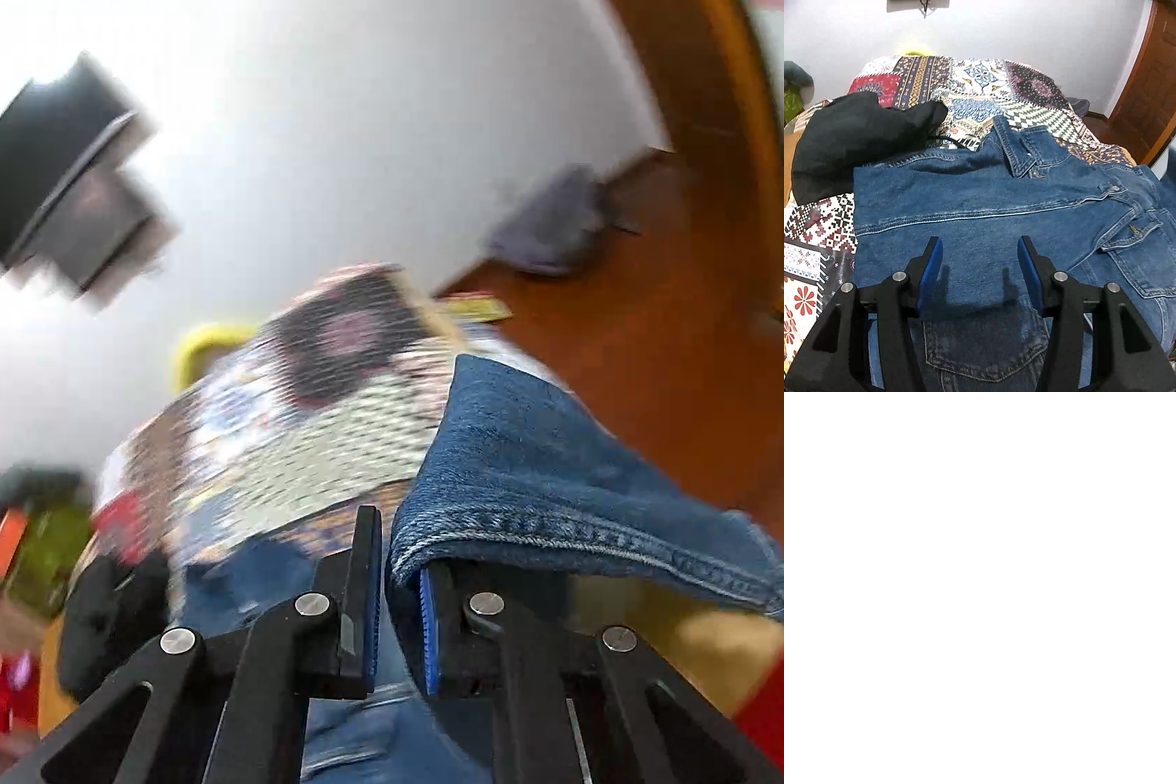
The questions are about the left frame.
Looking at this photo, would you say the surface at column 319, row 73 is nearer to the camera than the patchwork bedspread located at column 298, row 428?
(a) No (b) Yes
(a)

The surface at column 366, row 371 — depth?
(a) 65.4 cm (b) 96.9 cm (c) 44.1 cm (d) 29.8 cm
(a)

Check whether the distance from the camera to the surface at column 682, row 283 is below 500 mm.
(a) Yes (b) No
(b)

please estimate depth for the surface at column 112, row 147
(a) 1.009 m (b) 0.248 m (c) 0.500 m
(a)

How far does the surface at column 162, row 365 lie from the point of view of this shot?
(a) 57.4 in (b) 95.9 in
(a)

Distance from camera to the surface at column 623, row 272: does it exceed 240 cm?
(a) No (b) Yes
(a)

